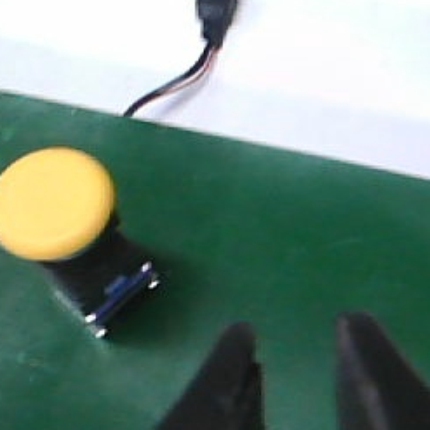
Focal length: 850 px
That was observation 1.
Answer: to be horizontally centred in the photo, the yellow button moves right.
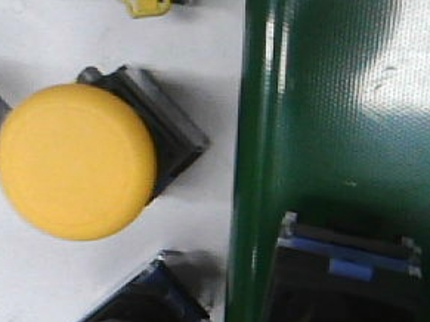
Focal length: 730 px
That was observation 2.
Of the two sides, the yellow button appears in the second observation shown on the left.
